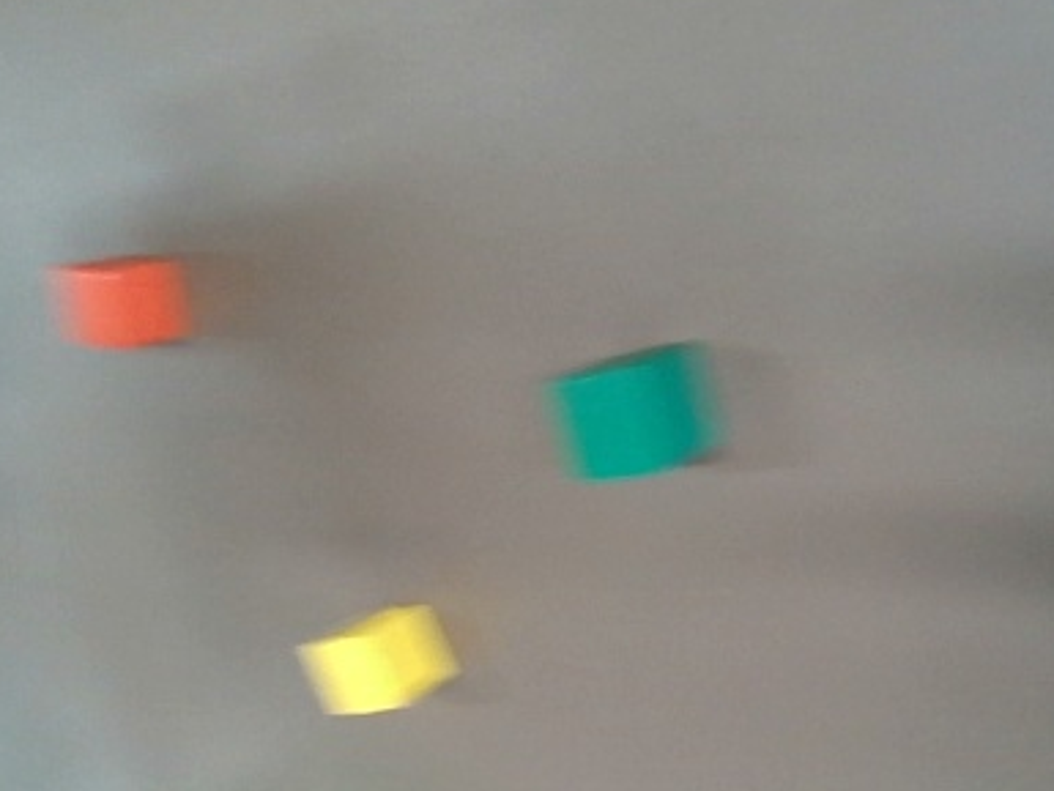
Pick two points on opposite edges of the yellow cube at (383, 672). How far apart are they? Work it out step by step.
Real size ≈ 5.6 cm
Edge pixels: (362, 622), (399, 708)
Apparent size = √((399 - 362)² + (708 - 622)²) = 94 px
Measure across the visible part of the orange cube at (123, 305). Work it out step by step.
Real size ≈ 5.7 cm
Edge pixels: (116, 257), (130, 346)
Apparent size = √((130 - 116)² + (346 - 257)²) = 90 px
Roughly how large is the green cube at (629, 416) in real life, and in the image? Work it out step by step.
Real size ≈ 7.3 cm
Edge pixels: (560, 432), (712, 397)
Apparent size = √((712 - 560)² + (432 - 397)²) = 156 px
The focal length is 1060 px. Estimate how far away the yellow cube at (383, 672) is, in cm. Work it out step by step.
Depth = focal length · real size / apparent size = 1060 · 5.6 / 94 = 63.1 cm
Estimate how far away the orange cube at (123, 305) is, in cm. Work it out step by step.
Depth = focal length · real size / apparent size = 1060 · 5.7 / 90 = 67.1 cm
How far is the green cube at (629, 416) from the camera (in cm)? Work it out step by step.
Depth = focal length · real size / apparent size = 1060 · 7.3 / 156 = 49.6 cm
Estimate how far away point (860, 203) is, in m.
0.419
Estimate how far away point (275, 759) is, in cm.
81.9
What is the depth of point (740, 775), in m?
0.558
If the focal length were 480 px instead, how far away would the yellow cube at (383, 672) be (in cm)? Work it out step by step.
Depth = focal length · real size / apparent size = 480 · 5.6 / 94 = 28.6 cm
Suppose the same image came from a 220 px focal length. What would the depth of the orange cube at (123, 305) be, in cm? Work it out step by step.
Depth = focal length · real size / apparent size = 220 · 5.7 / 90 = 13.9 cm
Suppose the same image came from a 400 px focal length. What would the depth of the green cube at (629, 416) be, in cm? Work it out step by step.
Depth = focal length · real size / apparent size = 400 · 7.3 / 156 = 18.7 cm
